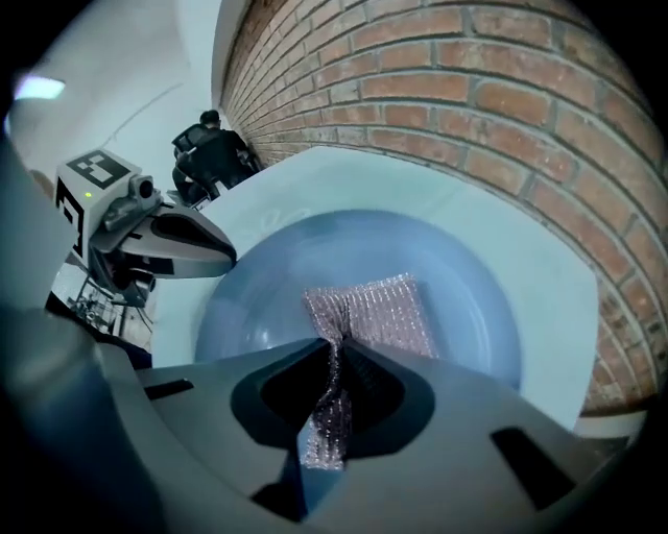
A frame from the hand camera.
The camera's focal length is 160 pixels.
- What's the distance from my viewpoint to the surface at x=471, y=281?
- Close to 10.0 cm.
- Tell which is farther away: the surface at x=278, y=178 or the surface at x=276, y=128.
- The surface at x=276, y=128 is farther.
- More than 84 cm between the camera and the surface at x=310, y=124?
- No.
